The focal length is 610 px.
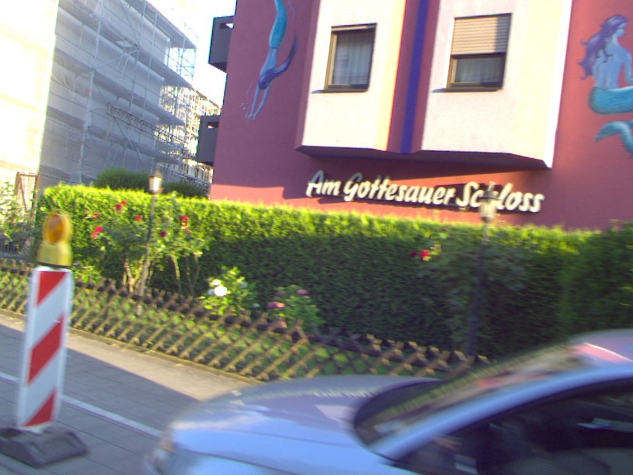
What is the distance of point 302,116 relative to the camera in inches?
524

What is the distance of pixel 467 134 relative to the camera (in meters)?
11.3

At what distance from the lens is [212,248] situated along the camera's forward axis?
10.9m

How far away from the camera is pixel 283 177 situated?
14681 millimetres

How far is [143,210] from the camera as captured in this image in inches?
470

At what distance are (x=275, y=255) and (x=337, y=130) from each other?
3.60 meters

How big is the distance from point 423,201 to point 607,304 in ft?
22.6

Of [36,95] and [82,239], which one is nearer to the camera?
[82,239]

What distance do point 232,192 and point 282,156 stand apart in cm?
166

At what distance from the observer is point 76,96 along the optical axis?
74.8ft

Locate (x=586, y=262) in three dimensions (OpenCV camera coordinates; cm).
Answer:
(284, 26, 643)

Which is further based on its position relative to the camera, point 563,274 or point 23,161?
point 23,161

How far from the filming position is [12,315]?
8.83 metres

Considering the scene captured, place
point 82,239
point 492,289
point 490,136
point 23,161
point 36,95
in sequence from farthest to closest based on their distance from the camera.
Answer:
point 36,95
point 23,161
point 82,239
point 490,136
point 492,289

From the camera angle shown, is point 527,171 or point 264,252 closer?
point 264,252

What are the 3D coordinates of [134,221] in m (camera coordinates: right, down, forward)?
(-3.64, -0.30, 12.01)

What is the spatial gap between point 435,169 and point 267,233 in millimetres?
4439

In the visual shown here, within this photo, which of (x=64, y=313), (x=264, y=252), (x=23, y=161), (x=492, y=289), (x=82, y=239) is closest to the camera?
(x=64, y=313)

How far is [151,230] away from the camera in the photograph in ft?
34.2

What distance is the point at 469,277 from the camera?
7508mm

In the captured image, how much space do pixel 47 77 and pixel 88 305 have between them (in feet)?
46.1

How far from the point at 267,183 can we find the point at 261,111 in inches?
69.2

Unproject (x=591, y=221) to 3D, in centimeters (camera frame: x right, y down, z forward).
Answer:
(510, -29, 1132)
